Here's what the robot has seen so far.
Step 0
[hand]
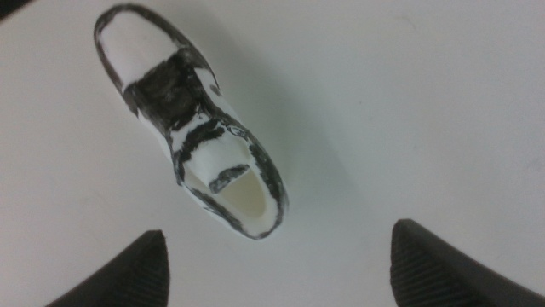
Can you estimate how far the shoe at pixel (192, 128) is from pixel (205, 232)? Close to 99 mm.
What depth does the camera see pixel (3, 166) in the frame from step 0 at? 253 mm or so.
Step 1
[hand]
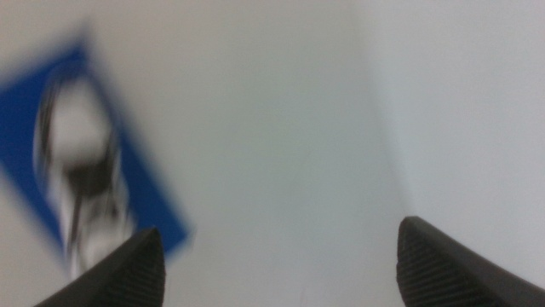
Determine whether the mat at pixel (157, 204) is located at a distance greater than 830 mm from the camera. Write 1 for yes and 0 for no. 0
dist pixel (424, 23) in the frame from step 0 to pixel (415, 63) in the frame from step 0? I get 29 mm.
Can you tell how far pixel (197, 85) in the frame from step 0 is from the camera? It's 215 mm away.
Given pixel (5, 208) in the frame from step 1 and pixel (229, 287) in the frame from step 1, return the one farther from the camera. Pixel (229, 287) in the frame from step 1, it's more distant.
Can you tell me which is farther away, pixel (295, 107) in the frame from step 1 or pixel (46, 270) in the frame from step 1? Pixel (295, 107) in the frame from step 1 is more distant.
